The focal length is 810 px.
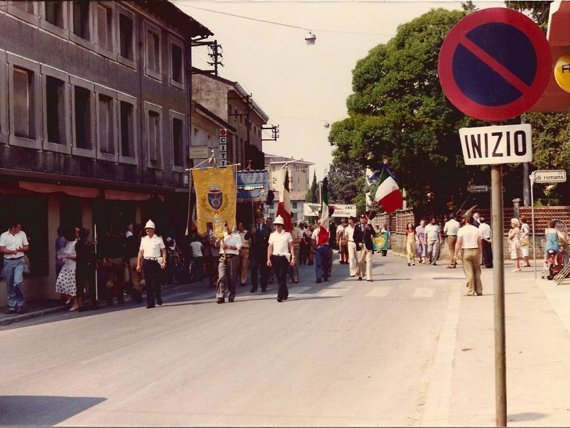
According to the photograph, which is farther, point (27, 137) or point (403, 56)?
point (403, 56)

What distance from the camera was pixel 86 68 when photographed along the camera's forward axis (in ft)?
76.6

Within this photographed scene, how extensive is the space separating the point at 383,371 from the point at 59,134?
51.3ft

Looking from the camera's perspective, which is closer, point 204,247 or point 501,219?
point 501,219

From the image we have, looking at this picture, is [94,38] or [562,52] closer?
[562,52]

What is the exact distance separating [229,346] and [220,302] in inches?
267

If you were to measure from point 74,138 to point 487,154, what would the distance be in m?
19.3

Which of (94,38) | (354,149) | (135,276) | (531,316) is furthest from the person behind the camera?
(354,149)

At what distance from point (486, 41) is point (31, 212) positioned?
55.2 feet

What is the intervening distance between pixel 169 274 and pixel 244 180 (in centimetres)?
1007

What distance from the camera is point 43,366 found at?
9611 millimetres

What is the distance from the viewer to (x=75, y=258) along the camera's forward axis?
17.6m

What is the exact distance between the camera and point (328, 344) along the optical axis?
34.9 feet

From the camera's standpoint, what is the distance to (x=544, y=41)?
4.74m

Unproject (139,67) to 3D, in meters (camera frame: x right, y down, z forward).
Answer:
(-4.98, -5.03, 27.67)

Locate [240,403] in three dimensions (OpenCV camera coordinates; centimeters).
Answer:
(-39, 167, 711)

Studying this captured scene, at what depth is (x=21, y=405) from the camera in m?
7.26

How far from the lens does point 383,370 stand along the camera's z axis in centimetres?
874

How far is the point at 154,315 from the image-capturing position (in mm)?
15373

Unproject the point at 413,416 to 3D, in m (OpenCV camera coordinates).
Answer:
(1.04, 1.64, 6.57)

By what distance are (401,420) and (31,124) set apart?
16283mm

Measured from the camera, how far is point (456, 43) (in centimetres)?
482

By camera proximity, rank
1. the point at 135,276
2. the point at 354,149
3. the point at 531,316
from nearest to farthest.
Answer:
1. the point at 531,316
2. the point at 135,276
3. the point at 354,149
